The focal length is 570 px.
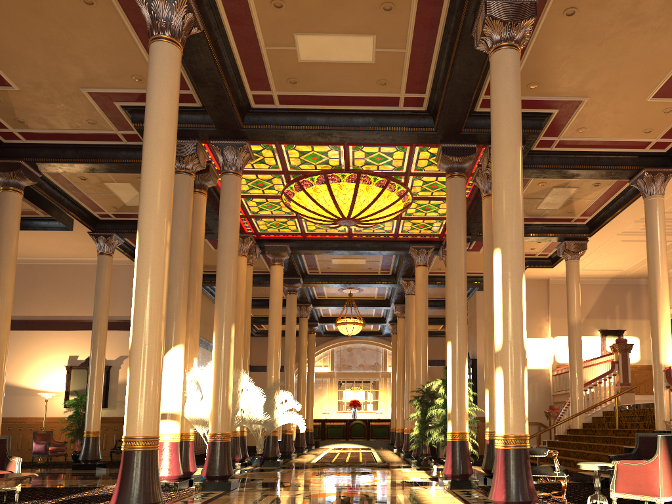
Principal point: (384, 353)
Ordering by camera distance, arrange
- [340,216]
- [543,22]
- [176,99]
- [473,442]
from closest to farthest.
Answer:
[176,99], [543,22], [340,216], [473,442]

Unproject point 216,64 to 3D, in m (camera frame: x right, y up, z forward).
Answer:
(-2.30, 3.95, 7.80)

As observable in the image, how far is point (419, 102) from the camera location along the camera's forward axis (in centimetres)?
922

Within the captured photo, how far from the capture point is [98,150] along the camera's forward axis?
34.8ft

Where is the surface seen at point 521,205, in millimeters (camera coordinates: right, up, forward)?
(1549, 1656, 6386)

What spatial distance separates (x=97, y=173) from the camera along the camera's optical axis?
38.3 ft

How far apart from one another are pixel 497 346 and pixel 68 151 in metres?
9.11

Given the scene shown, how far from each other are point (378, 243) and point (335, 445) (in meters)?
13.5

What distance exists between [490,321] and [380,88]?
14.5 ft

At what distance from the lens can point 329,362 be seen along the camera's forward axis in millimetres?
31387

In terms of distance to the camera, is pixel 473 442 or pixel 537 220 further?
pixel 473 442

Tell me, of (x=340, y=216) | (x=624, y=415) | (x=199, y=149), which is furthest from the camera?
(x=624, y=415)

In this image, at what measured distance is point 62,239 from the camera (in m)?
16.2

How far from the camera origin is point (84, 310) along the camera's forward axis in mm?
17823

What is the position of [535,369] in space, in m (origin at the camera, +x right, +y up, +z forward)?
(5.55, -0.58, 20.50)

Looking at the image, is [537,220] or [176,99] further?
[537,220]

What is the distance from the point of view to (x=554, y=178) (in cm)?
1137

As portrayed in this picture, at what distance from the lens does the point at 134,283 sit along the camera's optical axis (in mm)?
6134

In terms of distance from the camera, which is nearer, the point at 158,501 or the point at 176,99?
the point at 158,501

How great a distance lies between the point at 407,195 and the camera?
12542mm

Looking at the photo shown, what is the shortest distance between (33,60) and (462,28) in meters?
6.06

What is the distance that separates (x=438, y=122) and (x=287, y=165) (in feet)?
11.5

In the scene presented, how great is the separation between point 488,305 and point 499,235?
433cm
